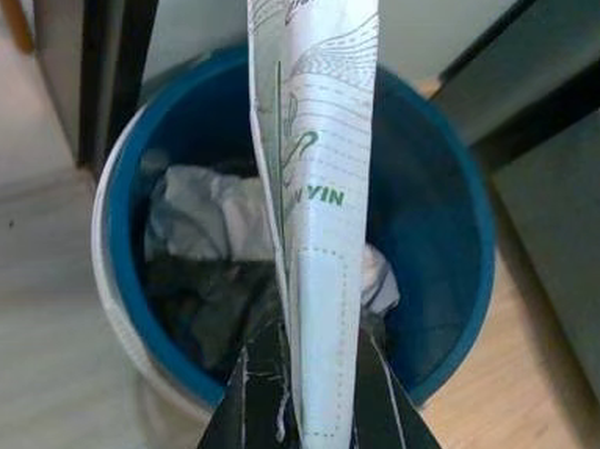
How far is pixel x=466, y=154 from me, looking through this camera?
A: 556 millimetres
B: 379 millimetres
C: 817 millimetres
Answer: A: 556 millimetres
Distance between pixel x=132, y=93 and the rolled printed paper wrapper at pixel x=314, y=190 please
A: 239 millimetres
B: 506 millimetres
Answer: B: 506 millimetres
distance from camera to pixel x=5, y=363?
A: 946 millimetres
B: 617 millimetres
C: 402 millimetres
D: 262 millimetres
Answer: B: 617 millimetres
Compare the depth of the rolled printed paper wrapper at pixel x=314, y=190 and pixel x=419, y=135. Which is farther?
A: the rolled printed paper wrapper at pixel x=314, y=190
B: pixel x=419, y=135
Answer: B: pixel x=419, y=135
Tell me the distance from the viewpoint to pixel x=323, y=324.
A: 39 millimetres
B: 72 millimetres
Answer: B: 72 millimetres
